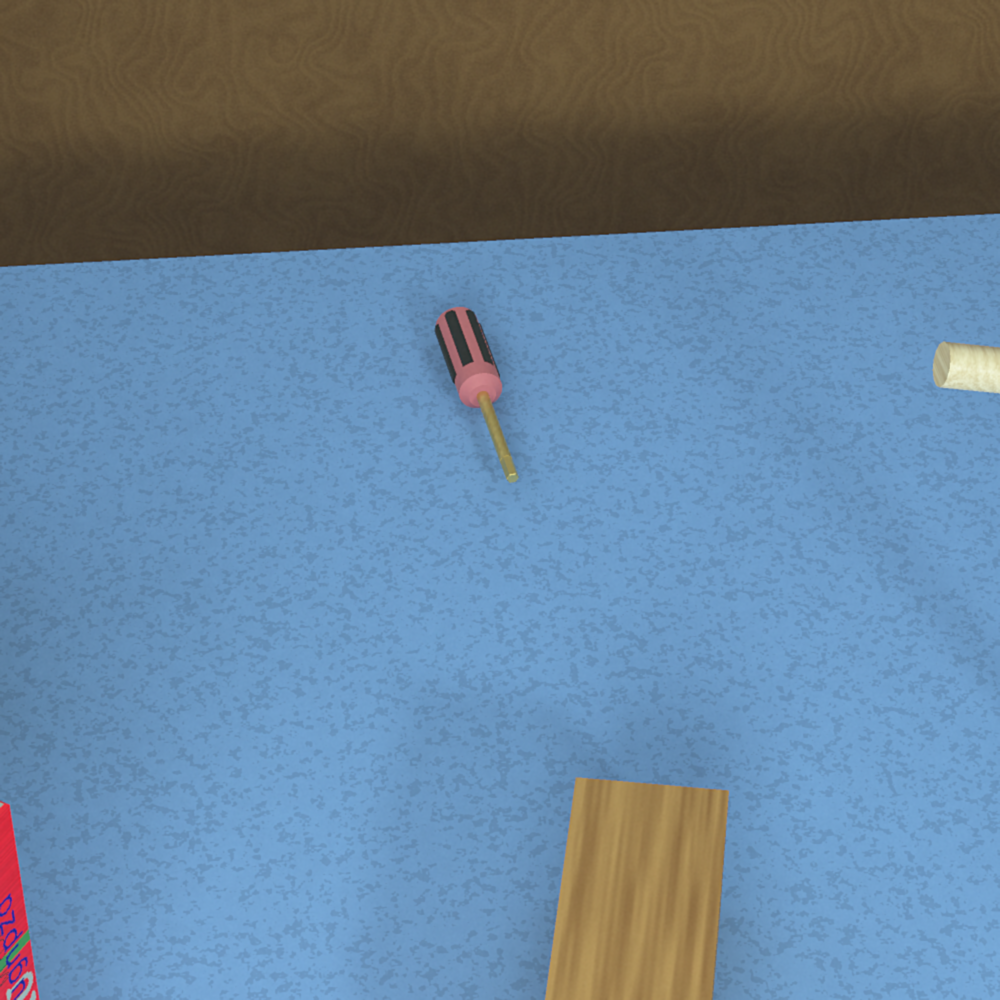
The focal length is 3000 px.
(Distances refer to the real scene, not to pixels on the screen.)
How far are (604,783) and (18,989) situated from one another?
21.2 cm

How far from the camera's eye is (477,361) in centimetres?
107.1

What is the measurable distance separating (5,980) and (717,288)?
0.507 m

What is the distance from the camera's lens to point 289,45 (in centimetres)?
137.6

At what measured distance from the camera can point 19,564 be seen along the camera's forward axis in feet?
3.324

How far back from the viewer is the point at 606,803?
0.859 m

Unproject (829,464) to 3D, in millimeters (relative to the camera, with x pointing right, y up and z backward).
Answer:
(116, 12, -1053)

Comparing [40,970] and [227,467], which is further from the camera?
[227,467]

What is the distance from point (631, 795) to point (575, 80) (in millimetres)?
610

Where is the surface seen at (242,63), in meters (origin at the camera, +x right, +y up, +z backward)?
(-0.119, 0.201, -1.380)

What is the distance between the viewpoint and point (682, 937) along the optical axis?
82.1 centimetres

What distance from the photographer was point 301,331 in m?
1.112

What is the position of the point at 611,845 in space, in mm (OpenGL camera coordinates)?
(32, -98, -847)

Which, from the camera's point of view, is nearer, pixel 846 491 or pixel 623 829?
pixel 623 829

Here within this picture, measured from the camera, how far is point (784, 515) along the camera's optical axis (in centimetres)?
103.2

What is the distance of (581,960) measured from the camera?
81.5 cm

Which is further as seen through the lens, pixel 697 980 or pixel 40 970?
pixel 40 970

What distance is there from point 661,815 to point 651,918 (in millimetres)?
39

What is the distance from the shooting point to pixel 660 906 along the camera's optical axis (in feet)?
2.722

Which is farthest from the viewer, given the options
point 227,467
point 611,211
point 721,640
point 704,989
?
point 611,211

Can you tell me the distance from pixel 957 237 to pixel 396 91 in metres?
0.341

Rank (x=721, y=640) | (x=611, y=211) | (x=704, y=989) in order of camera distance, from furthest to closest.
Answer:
(x=611, y=211), (x=721, y=640), (x=704, y=989)

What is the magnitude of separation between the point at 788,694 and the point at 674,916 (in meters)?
0.155
